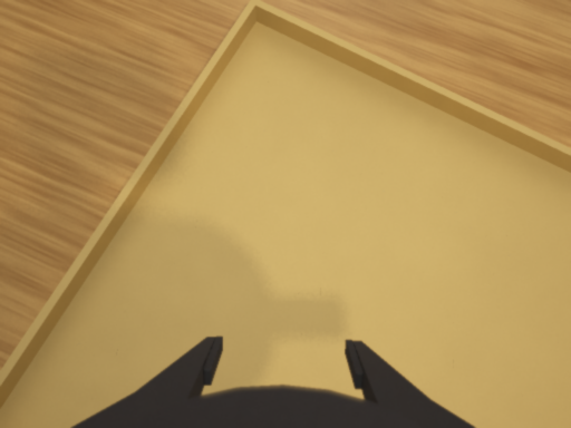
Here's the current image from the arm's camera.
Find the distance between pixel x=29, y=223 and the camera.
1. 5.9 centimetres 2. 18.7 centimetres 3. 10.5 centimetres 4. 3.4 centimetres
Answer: 2
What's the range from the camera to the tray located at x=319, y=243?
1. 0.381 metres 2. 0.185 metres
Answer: 2
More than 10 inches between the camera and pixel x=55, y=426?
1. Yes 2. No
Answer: 2
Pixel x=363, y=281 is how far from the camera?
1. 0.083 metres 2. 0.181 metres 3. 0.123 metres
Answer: 2
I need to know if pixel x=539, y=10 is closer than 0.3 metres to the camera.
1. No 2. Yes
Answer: 2
